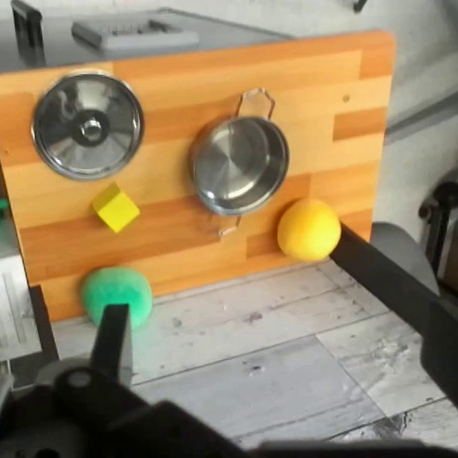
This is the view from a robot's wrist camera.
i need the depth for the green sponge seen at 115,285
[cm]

Approx. 52.5 cm.

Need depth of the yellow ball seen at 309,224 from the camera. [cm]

Approx. 57.7 cm.

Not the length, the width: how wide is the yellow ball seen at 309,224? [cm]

Approx. 6.5 cm.

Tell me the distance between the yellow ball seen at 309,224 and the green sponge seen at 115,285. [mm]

Approx. 215 mm.

